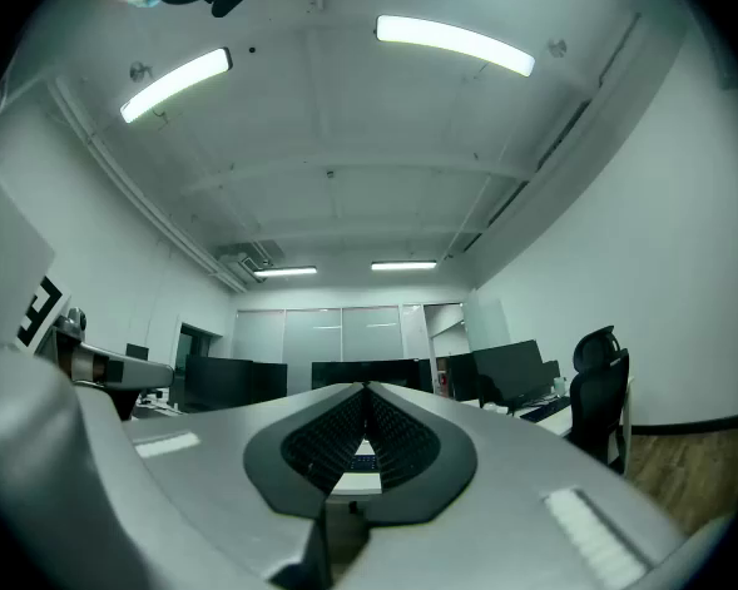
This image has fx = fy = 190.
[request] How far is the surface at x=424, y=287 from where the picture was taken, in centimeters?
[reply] About 394.8 cm.
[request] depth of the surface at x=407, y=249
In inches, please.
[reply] The camera is 162.4 in from the surface at x=407, y=249.
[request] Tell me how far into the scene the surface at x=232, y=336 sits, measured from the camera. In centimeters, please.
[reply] Looks like 344.1 cm.
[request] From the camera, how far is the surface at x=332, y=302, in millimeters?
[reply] Close to 3791 mm.
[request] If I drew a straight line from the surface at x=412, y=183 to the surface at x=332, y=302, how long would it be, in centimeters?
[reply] Best guess: 261.7 cm.
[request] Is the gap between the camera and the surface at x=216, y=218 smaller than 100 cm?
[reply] No.
